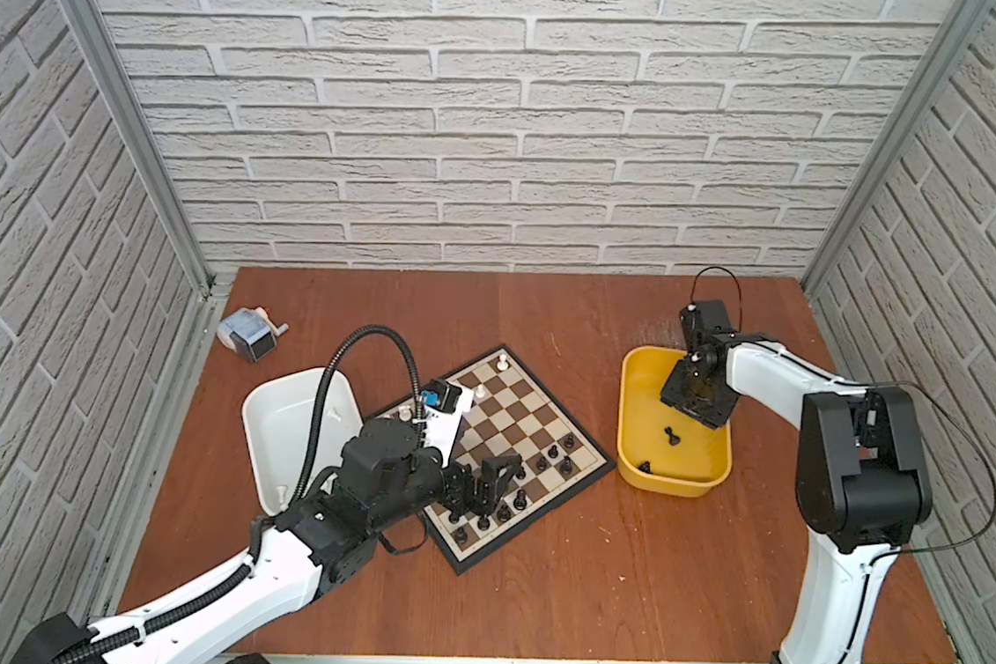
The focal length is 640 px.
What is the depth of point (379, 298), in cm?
122.4
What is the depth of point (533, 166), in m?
1.098
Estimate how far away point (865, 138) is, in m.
1.060
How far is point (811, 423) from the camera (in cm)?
58.3
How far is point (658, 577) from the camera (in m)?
0.884
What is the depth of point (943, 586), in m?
0.929
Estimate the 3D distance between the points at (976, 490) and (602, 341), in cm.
57.6
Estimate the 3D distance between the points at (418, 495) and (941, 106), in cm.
96.1
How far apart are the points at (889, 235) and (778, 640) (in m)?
0.680
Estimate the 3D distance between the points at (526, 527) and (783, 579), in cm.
36.2
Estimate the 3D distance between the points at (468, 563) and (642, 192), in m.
0.702
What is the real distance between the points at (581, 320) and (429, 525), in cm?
49.3
